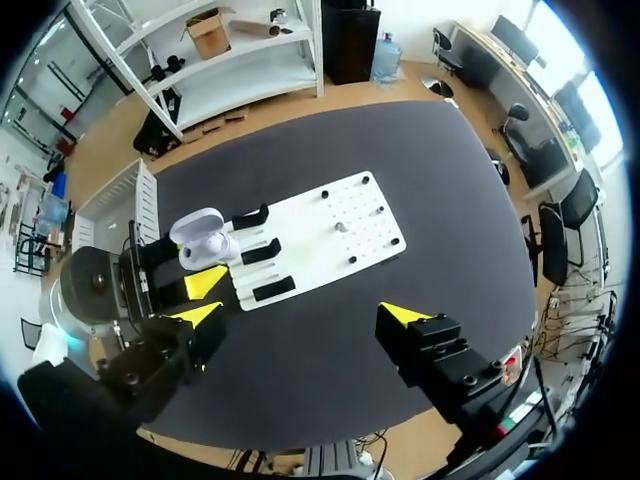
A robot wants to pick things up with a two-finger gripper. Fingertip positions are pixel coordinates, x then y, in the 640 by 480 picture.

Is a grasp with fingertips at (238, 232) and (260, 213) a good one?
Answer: No

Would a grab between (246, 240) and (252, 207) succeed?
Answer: No

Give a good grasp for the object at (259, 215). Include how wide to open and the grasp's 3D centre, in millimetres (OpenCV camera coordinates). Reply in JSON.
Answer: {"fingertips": [[232, 228], [275, 212]], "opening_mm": 81, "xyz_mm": [-92, -22, 352]}

